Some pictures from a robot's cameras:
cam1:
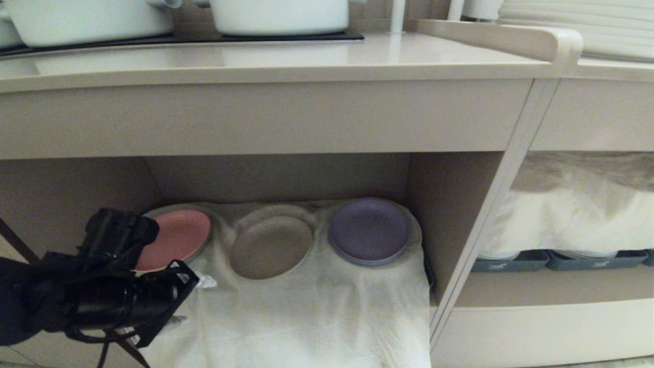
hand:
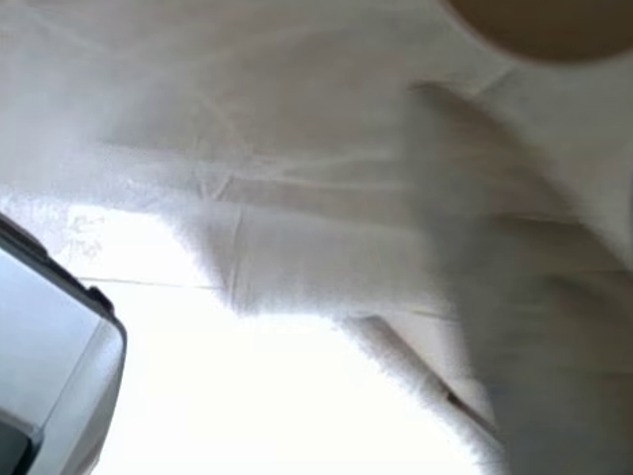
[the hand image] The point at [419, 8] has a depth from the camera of 27.9 centimetres.
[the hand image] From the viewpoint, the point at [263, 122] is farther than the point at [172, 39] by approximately 4.8 centimetres.
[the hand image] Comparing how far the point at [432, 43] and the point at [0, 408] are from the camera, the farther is the point at [0, 408].
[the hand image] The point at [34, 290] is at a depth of 52.3 centimetres.
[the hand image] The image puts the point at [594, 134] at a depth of 37.2 centimetres.
